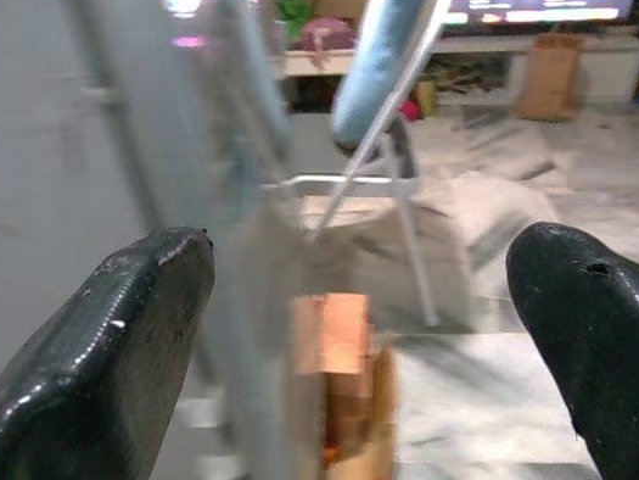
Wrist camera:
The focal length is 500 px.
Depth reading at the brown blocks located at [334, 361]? Roughly 89.5 centimeters from the viewpoint.
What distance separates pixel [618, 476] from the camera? It's about 7.1 centimeters away.
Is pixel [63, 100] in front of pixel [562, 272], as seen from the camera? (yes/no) No.
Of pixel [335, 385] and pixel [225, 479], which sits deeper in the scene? Pixel [335, 385] is deeper.
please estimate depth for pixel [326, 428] That's 96.2 centimeters.
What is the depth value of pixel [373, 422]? Depth: 98.1 centimeters.
